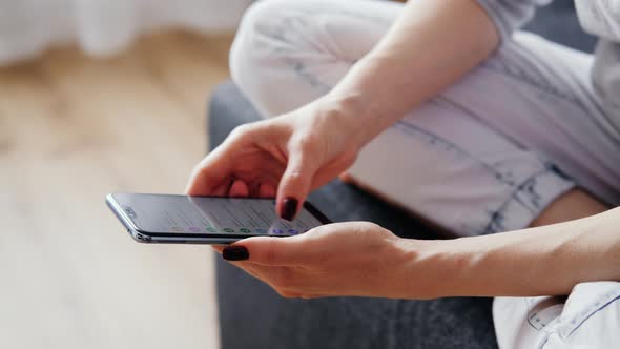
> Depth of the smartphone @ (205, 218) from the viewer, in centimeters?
82.7
